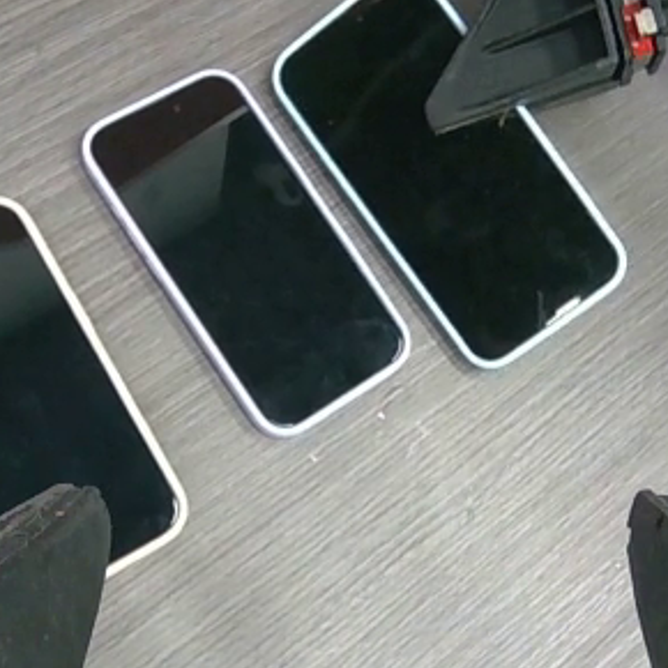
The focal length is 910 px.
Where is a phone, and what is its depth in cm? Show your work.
Location: (501, 240)
Edge pixels: (335, 12), (560, 326)
Span in the image = sqrt((560 - 335)^2 + (326 - 12)^2) = 386 px
Physical span ≈ 17.5 cm
Depth = focal length * physical span / span in the image = 910 * 17.5 / 386 = 41.3 cm
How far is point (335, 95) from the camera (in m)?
0.398
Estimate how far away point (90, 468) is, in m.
0.337
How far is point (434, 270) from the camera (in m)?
0.395
